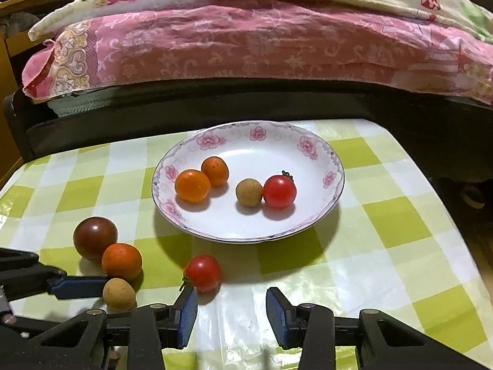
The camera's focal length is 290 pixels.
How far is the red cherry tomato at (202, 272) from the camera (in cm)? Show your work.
Physical span ≈ 2.9 cm
Edges: (192, 257), (215, 289)
Apparent span = √((215 − 192)² + (289 − 257)²) = 39 px
Depth = focal length × physical span / apparent span = 290 × 2.9 / 39 = 21.6 cm
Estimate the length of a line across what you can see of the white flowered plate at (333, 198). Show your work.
Physical span ≈ 17.5 cm
Edges: (151, 190), (344, 174)
Apparent span = √((344 − 151)² + (190 − 174)²) = 194 px
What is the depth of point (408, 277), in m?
0.201
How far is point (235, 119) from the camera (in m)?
0.365
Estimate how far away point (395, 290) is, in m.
0.196
